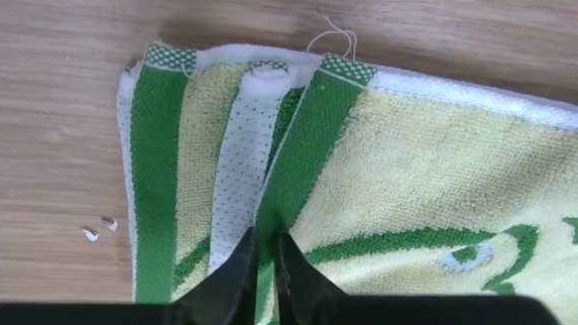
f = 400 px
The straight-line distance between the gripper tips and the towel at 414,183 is 56 mm.
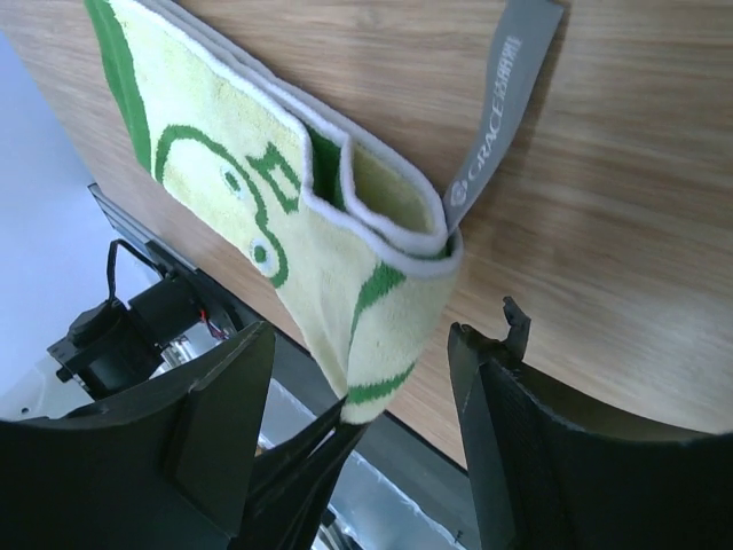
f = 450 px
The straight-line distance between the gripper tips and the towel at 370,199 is 43 mm.
